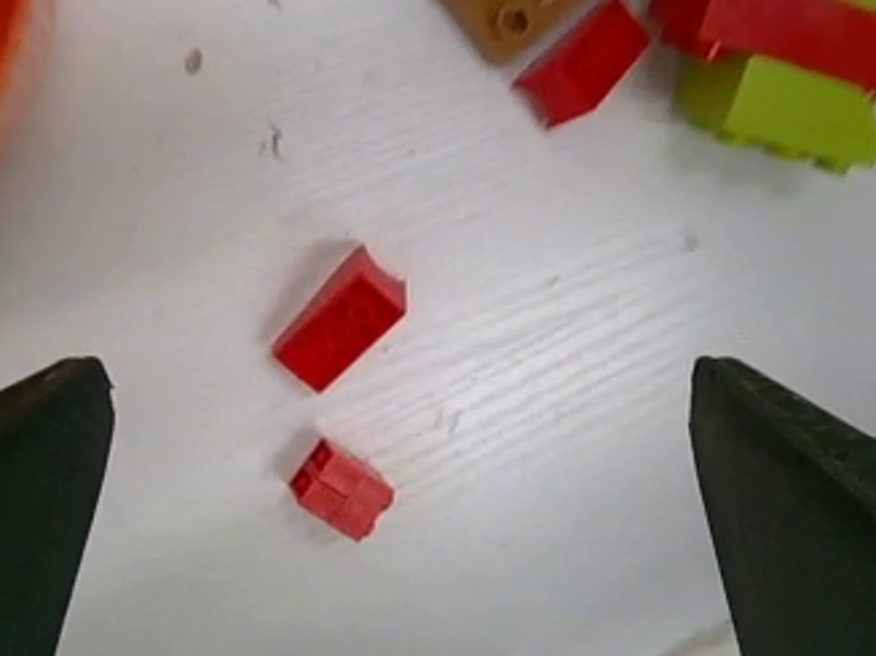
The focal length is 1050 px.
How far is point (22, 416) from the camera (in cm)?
11.9
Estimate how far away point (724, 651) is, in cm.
31.6
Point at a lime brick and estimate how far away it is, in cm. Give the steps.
Position in the image: (756, 103)
Opposite edges: (769, 151), (792, 69)
Size in pixels = sqrt((792 - 769)^2 + (151 - 69)^2) = 85 px
True size: about 2.1 cm
Depth = focal length * true size / size in pixels = 1050 * 2.1 / 85 = 25.9 cm
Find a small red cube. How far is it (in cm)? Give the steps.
Position in the image: (357, 306)
Opposite edges: (298, 376), (386, 274)
Size in pixels = sqrt((386 - 298)^2 + (376 - 274)^2) = 135 px
True size: about 3.4 cm
Depth = focal length * true size / size in pixels = 1050 * 3.4 / 135 = 26.4 cm
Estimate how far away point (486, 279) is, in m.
0.281
